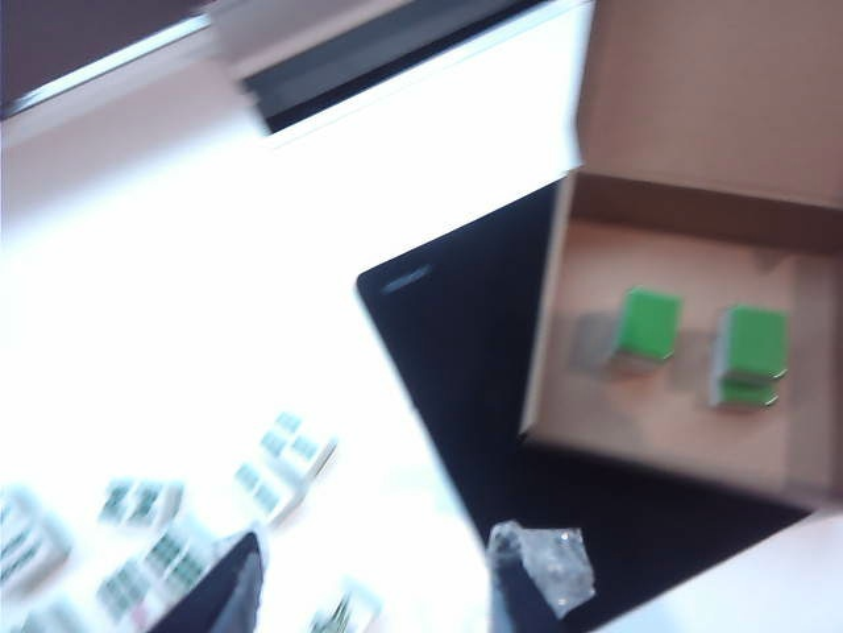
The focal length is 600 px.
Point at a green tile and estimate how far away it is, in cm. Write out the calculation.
Pixel: (648, 326)
Endpoints: (642, 356), (656, 292)
Span in the image = sqrt((656 - 642)^2 + (356 - 292)^2) = 66 px
Real span: about 4.3 cm
Distance = focal length * real span / span in the image = 600 * 4.3 / 66 = 39.1 cm
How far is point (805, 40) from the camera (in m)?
0.363
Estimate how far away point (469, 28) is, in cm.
52.4
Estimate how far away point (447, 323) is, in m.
0.434
